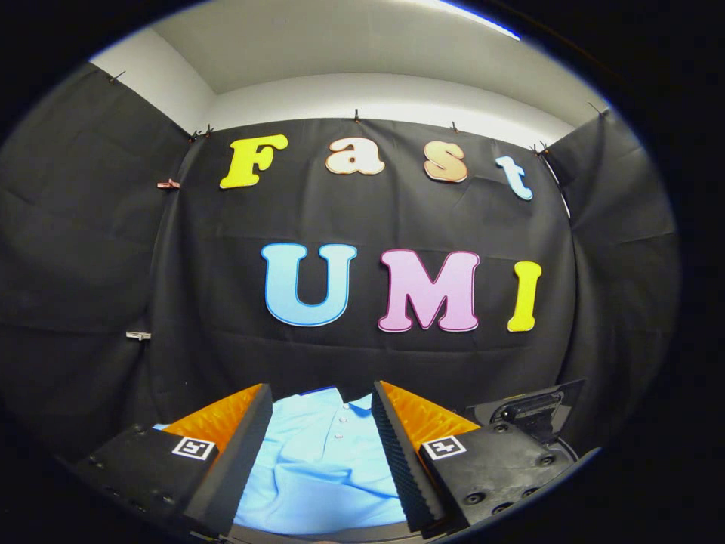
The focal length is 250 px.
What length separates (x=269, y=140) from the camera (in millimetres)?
924

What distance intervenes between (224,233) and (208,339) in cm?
48.0

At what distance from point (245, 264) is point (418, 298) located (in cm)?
63.2

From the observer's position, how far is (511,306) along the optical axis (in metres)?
0.839

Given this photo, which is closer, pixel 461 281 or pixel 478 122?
pixel 461 281

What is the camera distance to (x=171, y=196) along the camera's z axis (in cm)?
82.0

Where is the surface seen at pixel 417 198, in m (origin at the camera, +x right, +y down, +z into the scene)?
(0.219, -0.326, 0.910)

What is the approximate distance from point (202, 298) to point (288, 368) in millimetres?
449

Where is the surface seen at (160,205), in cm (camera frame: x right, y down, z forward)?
(-85.4, -35.0, 77.1)

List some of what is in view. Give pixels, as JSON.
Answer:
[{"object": "light blue shirt", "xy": [320, 468]}]

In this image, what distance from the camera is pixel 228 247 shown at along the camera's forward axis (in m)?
0.833

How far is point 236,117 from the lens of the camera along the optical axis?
3.163 feet

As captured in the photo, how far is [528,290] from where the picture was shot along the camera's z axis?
0.854 m

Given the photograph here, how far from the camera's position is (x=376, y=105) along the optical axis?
100.8 cm

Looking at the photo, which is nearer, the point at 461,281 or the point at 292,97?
the point at 461,281

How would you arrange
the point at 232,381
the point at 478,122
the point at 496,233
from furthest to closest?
the point at 478,122 → the point at 496,233 → the point at 232,381

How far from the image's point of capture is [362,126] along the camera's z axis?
97.5cm

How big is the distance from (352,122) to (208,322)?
118.8 cm
